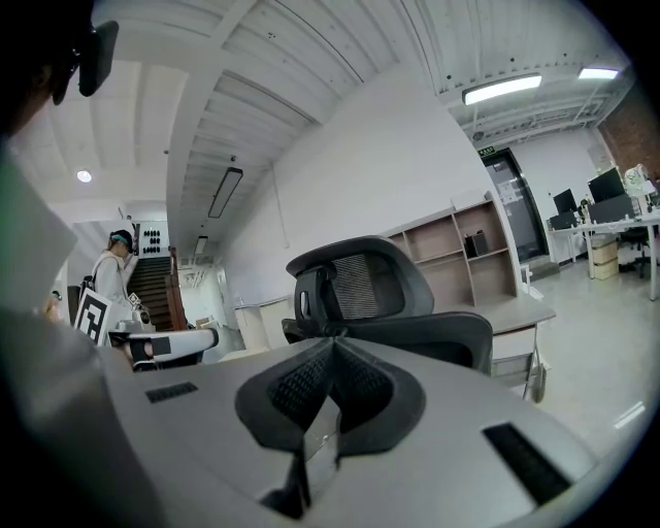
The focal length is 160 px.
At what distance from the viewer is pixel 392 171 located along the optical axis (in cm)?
97.1

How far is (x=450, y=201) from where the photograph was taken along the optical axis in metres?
0.775

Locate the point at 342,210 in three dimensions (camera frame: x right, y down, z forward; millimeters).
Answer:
(72, -422, 1240)

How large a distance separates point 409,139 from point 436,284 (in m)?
1.003

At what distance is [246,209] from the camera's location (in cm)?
223.3

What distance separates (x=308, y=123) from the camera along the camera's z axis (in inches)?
53.98

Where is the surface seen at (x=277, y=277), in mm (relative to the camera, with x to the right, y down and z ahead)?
(-688, 195, 1832)

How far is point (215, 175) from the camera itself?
1577mm

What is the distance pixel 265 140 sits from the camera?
141.8 cm

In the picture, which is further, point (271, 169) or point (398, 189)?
point (271, 169)

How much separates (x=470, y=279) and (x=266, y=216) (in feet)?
7.079

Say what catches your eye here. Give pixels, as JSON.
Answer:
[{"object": "worktop", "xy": [520, 308]}, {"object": "chair", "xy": [382, 300]}]

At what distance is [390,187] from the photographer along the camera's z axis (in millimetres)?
994

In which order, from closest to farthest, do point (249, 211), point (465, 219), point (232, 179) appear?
point (465, 219) → point (232, 179) → point (249, 211)

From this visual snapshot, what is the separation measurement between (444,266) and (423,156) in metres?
0.735

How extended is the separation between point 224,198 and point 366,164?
1.795 metres

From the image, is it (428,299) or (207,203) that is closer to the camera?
(428,299)

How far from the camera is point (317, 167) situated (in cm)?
136.2
